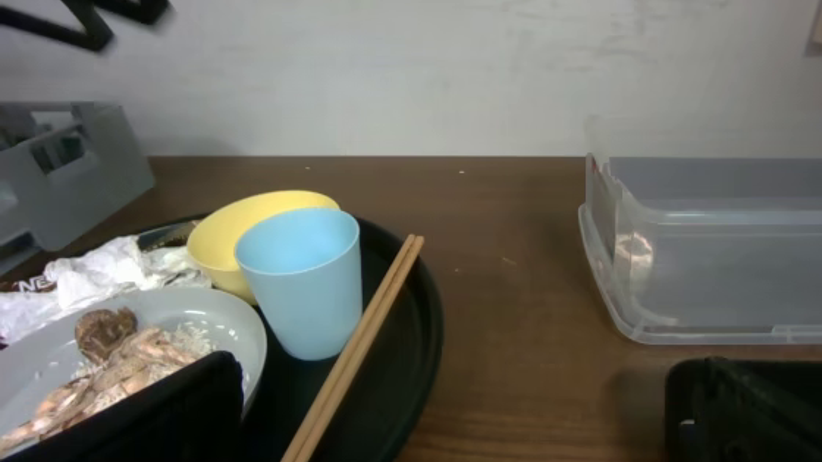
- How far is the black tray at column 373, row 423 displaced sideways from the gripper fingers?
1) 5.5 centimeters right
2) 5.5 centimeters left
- 2) 5.5 centimeters left
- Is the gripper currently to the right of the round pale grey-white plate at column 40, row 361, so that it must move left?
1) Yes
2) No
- 1) Yes
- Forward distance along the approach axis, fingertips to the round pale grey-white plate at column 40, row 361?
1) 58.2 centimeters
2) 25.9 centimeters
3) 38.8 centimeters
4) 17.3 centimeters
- 4) 17.3 centimeters
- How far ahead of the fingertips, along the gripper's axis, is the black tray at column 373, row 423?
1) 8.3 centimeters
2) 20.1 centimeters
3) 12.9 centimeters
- 3) 12.9 centimeters
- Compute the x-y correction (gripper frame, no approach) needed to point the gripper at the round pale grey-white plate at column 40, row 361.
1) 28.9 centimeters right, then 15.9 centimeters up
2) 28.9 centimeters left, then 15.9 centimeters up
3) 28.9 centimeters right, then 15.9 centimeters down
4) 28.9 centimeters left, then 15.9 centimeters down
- 4) 28.9 centimeters left, then 15.9 centimeters down
